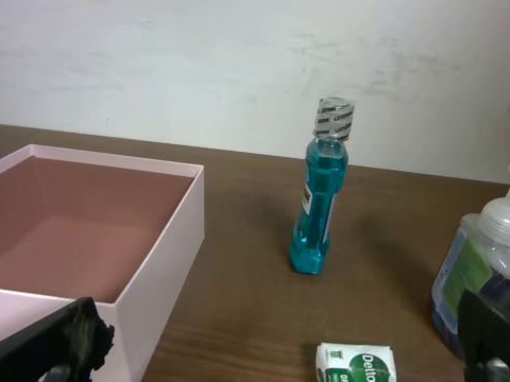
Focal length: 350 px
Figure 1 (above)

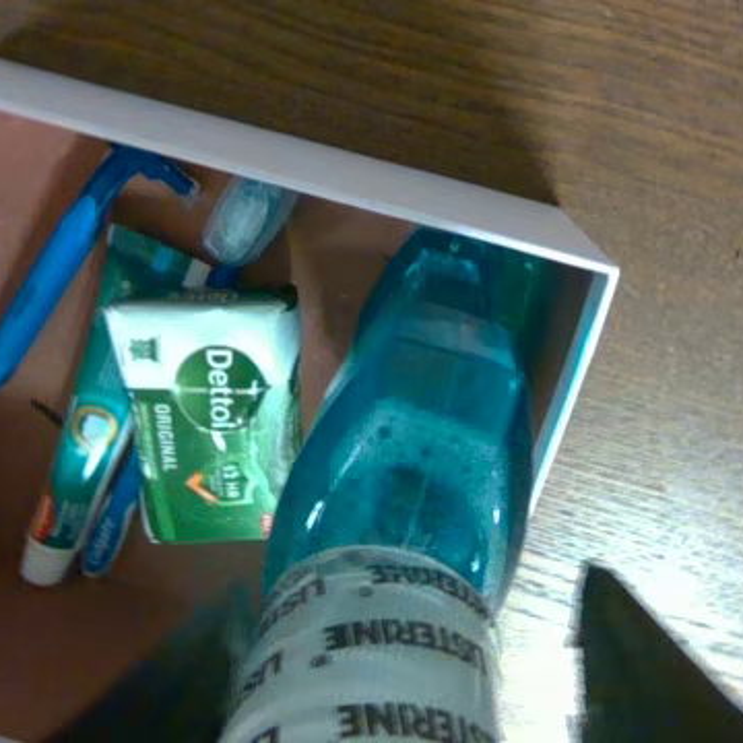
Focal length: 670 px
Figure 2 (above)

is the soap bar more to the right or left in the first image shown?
Right
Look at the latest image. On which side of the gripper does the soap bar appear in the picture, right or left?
Left
